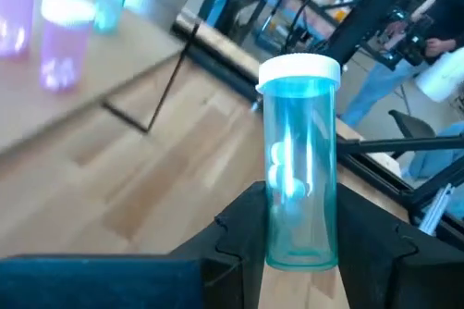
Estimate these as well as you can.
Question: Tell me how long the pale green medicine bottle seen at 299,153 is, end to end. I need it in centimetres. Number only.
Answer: 7

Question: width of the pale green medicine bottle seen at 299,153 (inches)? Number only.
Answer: 1

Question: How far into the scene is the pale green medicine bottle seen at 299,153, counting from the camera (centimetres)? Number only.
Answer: 9

